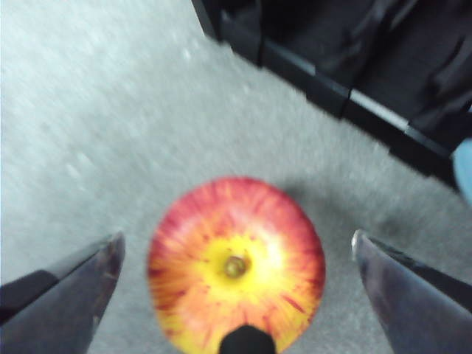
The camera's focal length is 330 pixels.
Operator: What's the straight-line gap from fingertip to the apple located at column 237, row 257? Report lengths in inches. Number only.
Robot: 0.8
